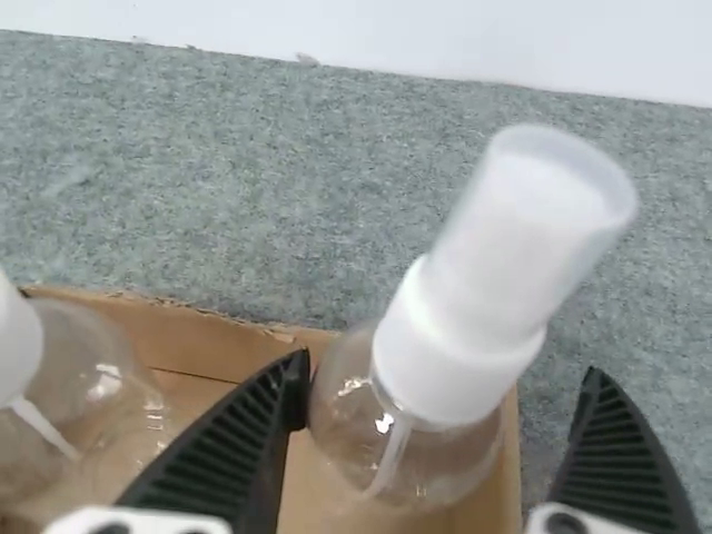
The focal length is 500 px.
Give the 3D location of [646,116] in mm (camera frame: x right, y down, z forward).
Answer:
(195, -106, 351)

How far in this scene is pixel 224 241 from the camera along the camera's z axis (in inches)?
11.15

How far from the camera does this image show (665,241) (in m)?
0.301

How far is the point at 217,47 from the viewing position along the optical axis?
34.5cm

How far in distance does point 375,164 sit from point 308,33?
9.7 cm

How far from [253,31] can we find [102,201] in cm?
14.8

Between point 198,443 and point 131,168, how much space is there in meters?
0.250

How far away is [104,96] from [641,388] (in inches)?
14.27

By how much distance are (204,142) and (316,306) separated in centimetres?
13.5

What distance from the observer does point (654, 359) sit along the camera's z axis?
259mm

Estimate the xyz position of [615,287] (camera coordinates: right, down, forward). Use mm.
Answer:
(141, 11, 284)

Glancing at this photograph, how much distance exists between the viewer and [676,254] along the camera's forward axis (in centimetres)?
29.6

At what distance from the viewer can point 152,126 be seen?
32.2 cm

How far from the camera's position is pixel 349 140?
1.083 feet

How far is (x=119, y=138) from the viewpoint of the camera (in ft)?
1.032

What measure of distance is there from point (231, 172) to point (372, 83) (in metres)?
0.117

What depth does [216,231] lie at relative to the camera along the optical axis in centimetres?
28.6

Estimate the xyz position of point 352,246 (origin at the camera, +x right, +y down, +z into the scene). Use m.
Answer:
(-0.008, -0.013, 0.292)
